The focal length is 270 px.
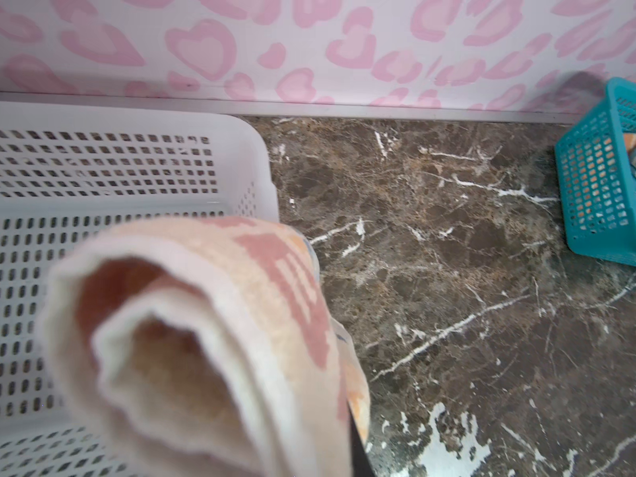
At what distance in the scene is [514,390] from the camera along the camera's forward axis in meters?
0.36

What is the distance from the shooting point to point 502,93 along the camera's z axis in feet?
1.50

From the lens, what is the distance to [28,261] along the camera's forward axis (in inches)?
10.08

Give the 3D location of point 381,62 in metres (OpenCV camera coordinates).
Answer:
(0.085, -0.220, 0.357)

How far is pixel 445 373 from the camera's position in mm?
340

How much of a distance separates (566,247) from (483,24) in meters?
0.35

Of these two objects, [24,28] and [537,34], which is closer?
[24,28]

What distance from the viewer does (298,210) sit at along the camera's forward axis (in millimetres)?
343

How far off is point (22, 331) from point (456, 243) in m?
0.50

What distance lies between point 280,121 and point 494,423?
46.3 centimetres

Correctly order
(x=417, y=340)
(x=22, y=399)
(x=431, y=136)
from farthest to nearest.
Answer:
1. (x=431, y=136)
2. (x=417, y=340)
3. (x=22, y=399)

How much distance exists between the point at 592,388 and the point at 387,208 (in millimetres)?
386

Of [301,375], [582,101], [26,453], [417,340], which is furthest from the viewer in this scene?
[582,101]

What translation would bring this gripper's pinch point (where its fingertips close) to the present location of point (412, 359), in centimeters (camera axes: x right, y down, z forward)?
(11.8, 9.1, 24.0)

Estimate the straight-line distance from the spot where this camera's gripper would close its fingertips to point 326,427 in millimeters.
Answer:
42

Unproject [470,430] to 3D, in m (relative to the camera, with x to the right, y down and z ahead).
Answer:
(0.189, 0.222, 0.332)

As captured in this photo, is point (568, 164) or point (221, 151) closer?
point (221, 151)

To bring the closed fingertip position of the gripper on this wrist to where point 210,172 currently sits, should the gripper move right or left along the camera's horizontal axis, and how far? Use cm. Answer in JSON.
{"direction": "left", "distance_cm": 11.1}

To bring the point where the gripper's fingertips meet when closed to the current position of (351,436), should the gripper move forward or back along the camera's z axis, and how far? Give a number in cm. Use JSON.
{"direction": "back", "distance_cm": 2.8}

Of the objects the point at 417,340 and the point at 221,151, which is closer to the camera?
the point at 221,151

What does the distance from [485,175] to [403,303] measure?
0.25 metres

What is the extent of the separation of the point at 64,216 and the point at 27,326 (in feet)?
0.33

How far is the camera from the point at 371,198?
0.37 m

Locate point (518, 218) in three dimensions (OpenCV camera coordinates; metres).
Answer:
(0.319, -0.029, 0.427)

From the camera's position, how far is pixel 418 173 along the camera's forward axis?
40.2cm

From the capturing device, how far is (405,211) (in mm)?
381

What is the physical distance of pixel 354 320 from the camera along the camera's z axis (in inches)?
12.91
